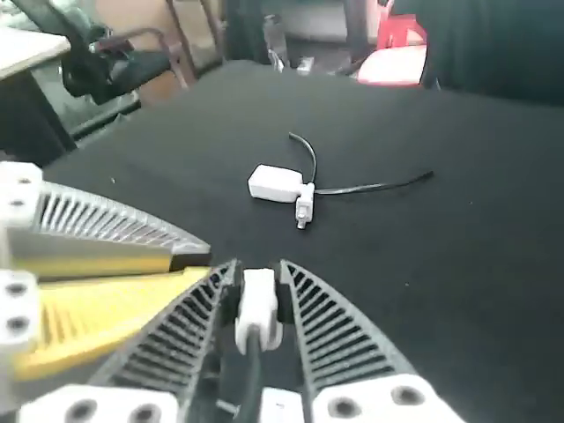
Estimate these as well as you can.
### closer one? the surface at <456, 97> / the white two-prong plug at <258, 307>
the white two-prong plug at <258, 307>

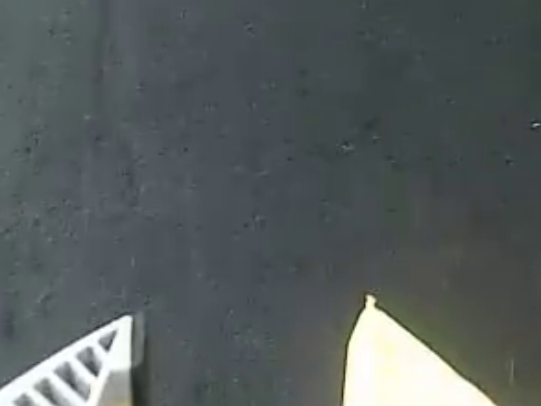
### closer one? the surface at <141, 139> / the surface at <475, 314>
the surface at <475, 314>

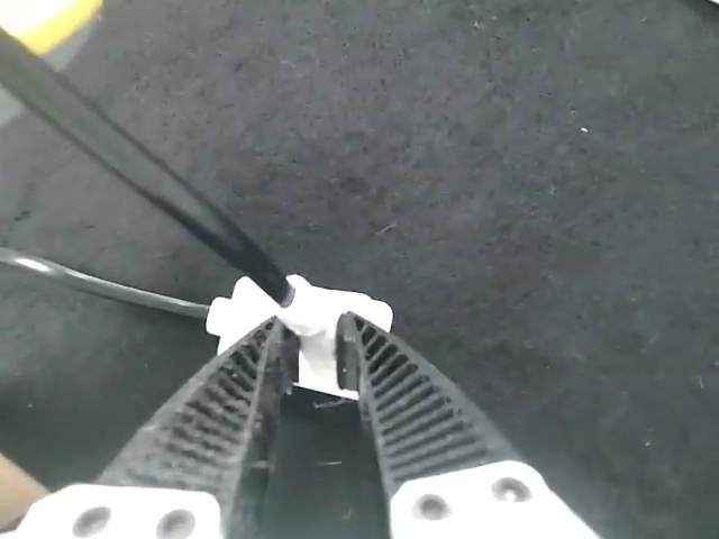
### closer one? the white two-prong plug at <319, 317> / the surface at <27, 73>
the surface at <27, 73>

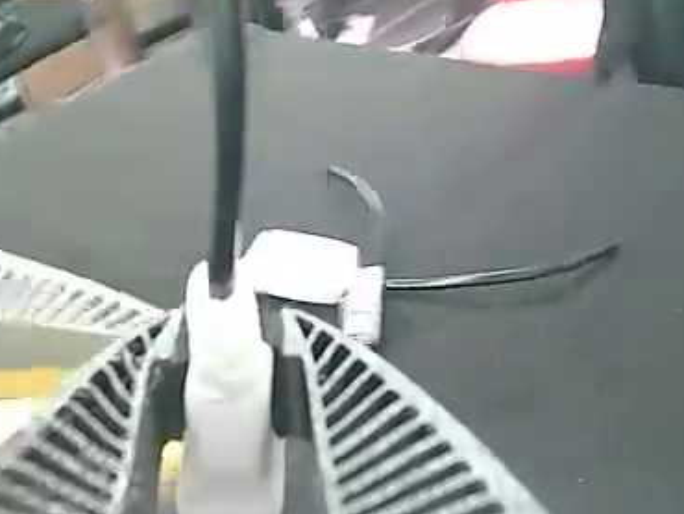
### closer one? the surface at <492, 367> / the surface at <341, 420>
the surface at <341, 420>

